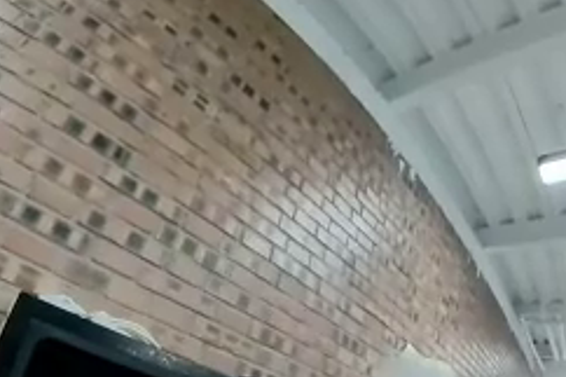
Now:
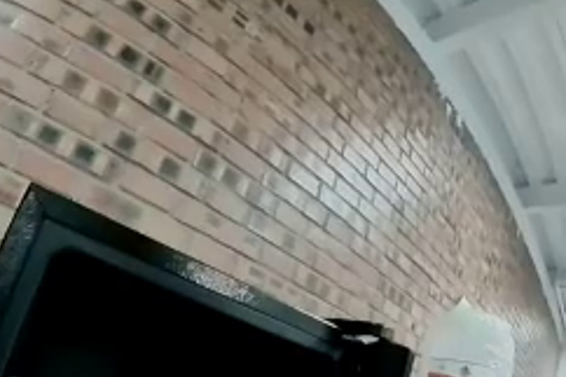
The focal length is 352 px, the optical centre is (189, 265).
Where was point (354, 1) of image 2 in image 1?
[309, 73]
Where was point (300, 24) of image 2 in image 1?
[256, 101]
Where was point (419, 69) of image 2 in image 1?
[372, 130]
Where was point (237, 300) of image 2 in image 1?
[172, 369]
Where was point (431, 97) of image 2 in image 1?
[383, 155]
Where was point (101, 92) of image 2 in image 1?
[76, 176]
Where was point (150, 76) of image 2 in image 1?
[119, 159]
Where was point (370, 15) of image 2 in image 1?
[324, 85]
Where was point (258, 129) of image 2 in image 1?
[214, 202]
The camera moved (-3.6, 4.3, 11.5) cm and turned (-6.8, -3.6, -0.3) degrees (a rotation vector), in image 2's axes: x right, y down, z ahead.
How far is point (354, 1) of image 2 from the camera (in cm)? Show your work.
Match in image 1: (309, 73)
Lens distortion: too large to triangulate
Estimated depth ≈ 107.2 cm
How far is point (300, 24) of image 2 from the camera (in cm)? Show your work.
Match in image 1: (256, 101)
Lens distortion: too large to triangulate
Estimated depth ≈ 91.5 cm
